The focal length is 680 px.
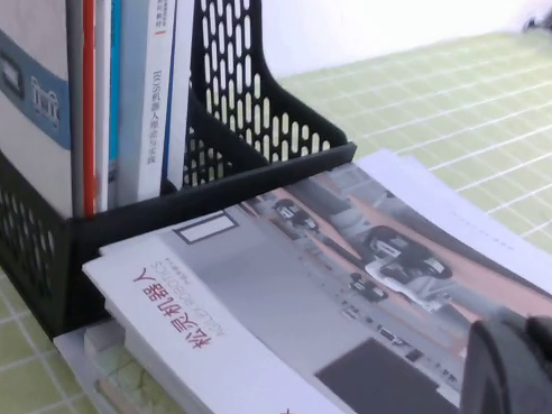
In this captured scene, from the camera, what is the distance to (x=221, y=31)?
64.8cm

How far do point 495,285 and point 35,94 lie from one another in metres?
0.320

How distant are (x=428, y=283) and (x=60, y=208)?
24.2 cm

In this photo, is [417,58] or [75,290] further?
[417,58]

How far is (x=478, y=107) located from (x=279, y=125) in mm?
414

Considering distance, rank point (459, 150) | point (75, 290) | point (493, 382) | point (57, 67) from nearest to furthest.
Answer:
point (493, 382) < point (57, 67) < point (75, 290) < point (459, 150)

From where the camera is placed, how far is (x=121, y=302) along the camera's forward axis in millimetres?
384

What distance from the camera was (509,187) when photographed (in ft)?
2.546

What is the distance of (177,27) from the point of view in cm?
38.4

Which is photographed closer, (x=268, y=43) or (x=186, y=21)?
(x=186, y=21)

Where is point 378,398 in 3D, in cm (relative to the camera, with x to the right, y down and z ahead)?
(5.4, 10.1, 36.4)

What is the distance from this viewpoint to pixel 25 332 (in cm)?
47.6

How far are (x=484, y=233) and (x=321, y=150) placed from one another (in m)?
0.138

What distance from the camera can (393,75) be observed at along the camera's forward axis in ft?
3.135

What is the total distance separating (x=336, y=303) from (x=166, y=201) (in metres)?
0.127

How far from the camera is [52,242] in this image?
1.425ft

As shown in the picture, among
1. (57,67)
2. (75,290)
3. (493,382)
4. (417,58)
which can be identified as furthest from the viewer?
(417,58)

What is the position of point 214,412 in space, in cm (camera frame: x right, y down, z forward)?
(-3.0, 10.0, 33.4)

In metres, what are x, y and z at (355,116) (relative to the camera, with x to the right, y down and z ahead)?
(0.097, -0.112, 0.840)

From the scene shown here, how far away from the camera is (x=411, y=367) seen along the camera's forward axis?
38.8cm

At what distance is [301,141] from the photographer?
0.605m

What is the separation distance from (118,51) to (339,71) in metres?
0.598

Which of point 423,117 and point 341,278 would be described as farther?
point 423,117
